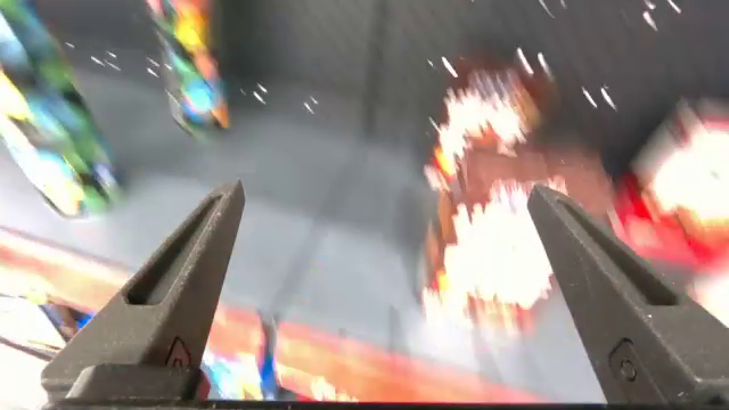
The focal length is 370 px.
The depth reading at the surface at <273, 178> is 15.9 inches.
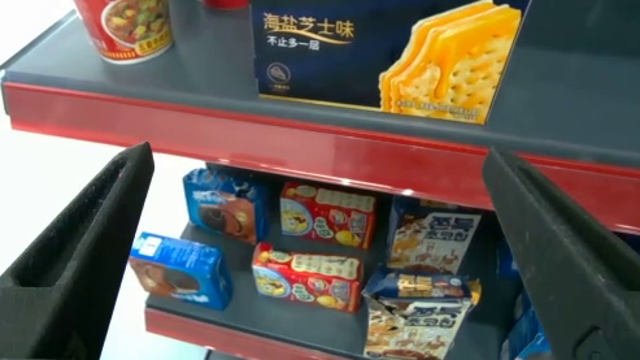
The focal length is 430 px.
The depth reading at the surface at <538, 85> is 11.8 inches.
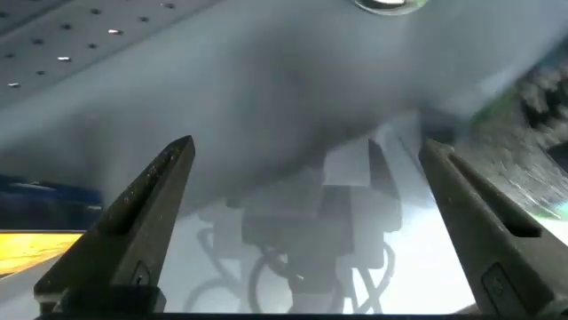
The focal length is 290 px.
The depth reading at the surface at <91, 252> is 2.8 inches.
